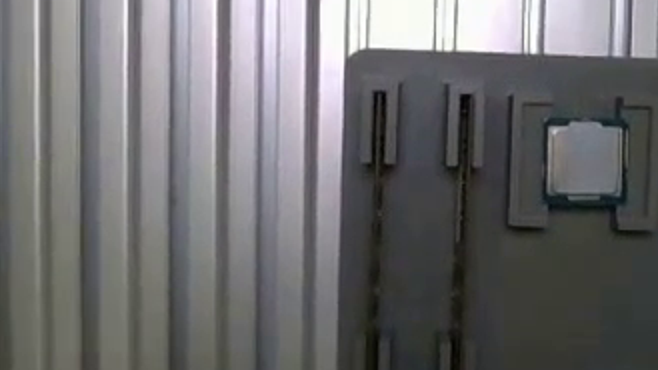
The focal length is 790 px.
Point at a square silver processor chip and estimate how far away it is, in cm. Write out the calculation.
Location: (583, 149)
Edge pixels: (585, 121), (585, 205)
Apparent span = 205 - 121 = 84 px
Actual span ≈ 3.6 cm
Depth = focal length · actual span / apparent span = 790 · 3.6 / 84 = 33.9 cm
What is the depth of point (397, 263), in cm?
34.8
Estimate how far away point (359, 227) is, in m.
0.347
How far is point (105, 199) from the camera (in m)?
0.354
